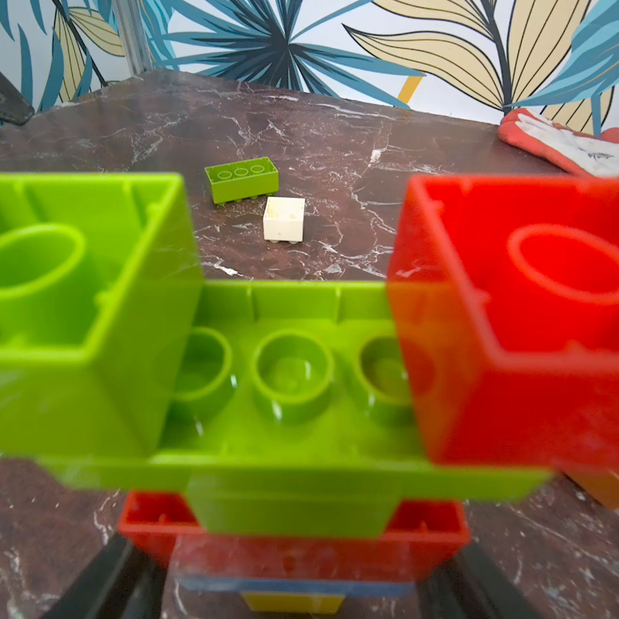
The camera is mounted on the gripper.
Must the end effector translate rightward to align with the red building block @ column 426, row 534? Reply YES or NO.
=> YES
